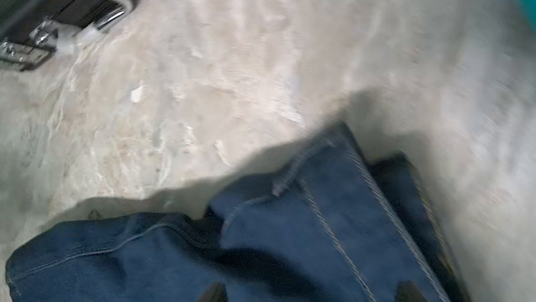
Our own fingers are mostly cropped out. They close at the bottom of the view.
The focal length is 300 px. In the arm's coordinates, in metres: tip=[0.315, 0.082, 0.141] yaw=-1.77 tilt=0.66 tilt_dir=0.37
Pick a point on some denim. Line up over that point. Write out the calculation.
Denim: pixel (312, 236)
Where the gripper would land: (364, 227)
Offset right in the image ≈ -0.036 m
Offset up in the image ≈ -0.010 m
Image right, in the arm's axes = (cos(yaw), sin(yaw)) = (cos(-1.77), sin(-1.77)) = (-0.198, -0.980)
Image up, in the arm's axes = (-sin(yaw), cos(yaw)) = (0.980, -0.198)
Move = offset right × image right + offset up × image up = -0.036 × (-0.198, -0.980) + (-0.010) × (0.980, -0.198) = (-0.003, 0.037) m
Goal = tip + move = (0.315, 0.082) + (-0.003, 0.037) = (0.312, 0.119) m
Length of the move = √((-0.003)² + 0.037²) = 0.037 m
Lined up already (within 0.02 m)? 0.037 ≥ 0.02, so no
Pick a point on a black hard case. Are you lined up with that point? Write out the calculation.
Black hard case: pixel (60, 0)
Where the gripper would land: (364, 227)
Offset right in the image ≈ -0.297 m
Offset up in the image ≈ 0.182 m
Image right, in the arm's axes = (cos(yaw), sin(yaw)) = (cos(-1.77), sin(-1.77)) = (-0.198, -0.980)
Image up, in the arm's axes = (-sin(yaw), cos(yaw)) = (0.980, -0.198)
Move = offset right × image right + offset up × image up = -0.297 × (-0.198, -0.980) + 0.182 × (0.980, -0.198) = (0.237, 0.255) m
Goal = tip + move = (0.315, 0.082) + (0.237, 0.255) = (0.552, 0.337) m
Length of the move = √(0.237² + 0.255²) = 0.348 m
Lined up (within 0.02 m)? 0.348 ≥ 0.02, so no
